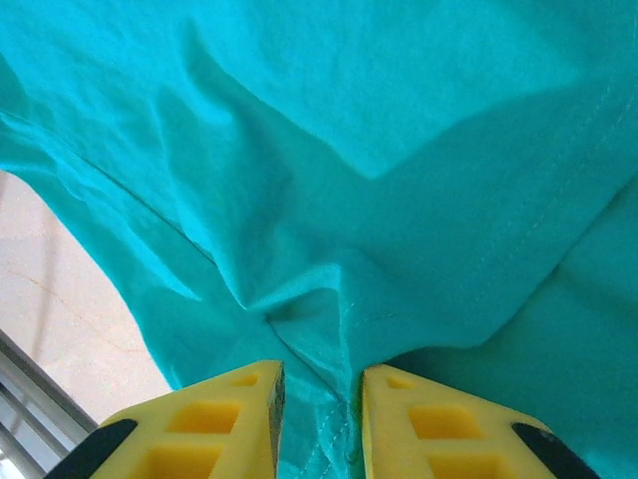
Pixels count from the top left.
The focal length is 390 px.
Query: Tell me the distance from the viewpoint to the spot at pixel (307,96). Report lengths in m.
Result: 0.139
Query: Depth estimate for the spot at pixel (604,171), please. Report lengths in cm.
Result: 10.1
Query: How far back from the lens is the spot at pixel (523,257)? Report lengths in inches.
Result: 4.5
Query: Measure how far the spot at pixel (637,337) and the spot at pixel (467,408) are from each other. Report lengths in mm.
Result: 67
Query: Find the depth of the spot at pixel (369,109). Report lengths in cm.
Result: 13.0
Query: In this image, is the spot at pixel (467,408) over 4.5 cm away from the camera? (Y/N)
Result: Y
